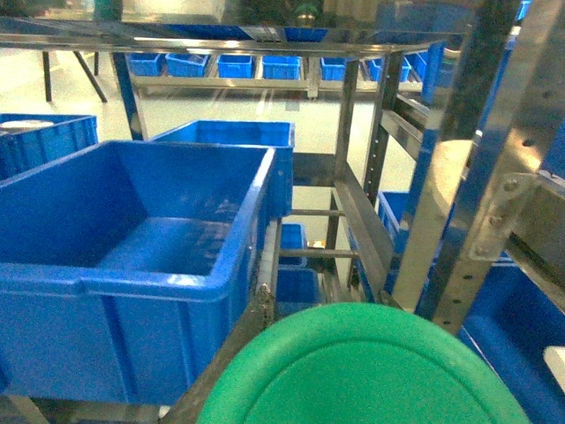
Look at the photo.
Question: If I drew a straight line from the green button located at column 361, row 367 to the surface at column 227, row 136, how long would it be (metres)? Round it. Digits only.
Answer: 1.09

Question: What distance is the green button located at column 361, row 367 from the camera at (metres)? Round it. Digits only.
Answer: 0.08

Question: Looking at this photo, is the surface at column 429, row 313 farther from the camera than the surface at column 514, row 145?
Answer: Yes.

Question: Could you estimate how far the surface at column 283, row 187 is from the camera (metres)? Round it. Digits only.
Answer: 0.77

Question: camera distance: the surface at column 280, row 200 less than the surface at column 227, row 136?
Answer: Yes.

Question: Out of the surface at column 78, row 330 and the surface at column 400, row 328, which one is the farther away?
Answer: surface at column 78, row 330

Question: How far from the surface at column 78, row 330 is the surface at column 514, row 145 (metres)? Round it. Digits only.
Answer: 0.46

